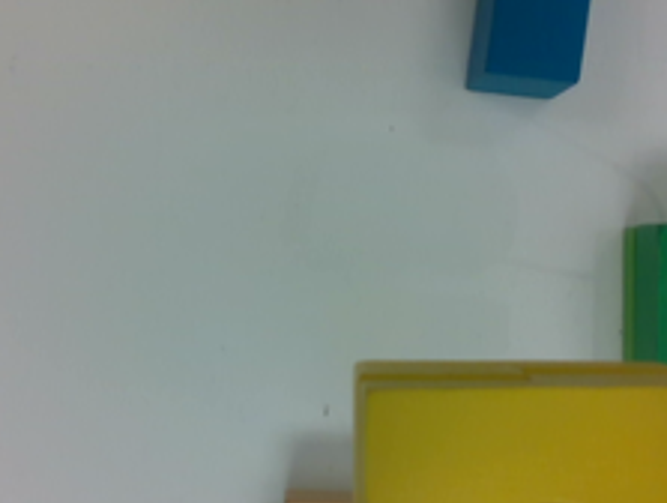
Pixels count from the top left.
Operator: the depth at the spot at (109, 148)?
(A) 19.9 centimeters (B) 30.7 centimeters
Robot: B
Operator: how far away is the spot at (216, 351) from the spot at (429, 25)
(A) 13.0 centimeters (B) 3.1 centimeters (C) 6.3 centimeters (D) 1.5 centimeters
Robot: A
Operator: i need the depth for the spot at (429, 25)
(A) 31.1 centimeters (B) 17.0 centimeters
Robot: A
Operator: Work out how far the spot at (536, 258) is from the camera's viewpoint.
(A) 31.3 centimeters (B) 17.5 centimeters (C) 55.8 centimeters
Robot: A
